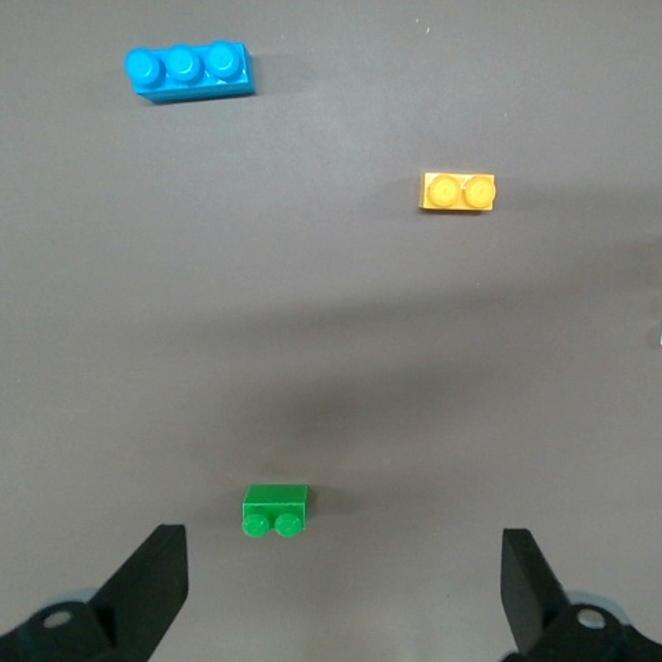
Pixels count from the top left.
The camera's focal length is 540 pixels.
(1) Which way should the gripper move sideways to bump into the blue three-stud brick at 181,72, left or right, from the camera's view?
Solution: left
(2) If the yellow block at 451,192 were moved to the other side of the green brick at 273,506, which way would it travel in the picture, right or left?
Solution: left
(3) If the column index for the yellow block at 451,192 were accidentally copied from the green brick at 273,506, would it be too small or too large, with columns numbered left to right?
Solution: too small
(4) Which side of the blue three-stud brick at 181,72 would you tap to send it away from the middle of the picture, right or left?
Solution: right
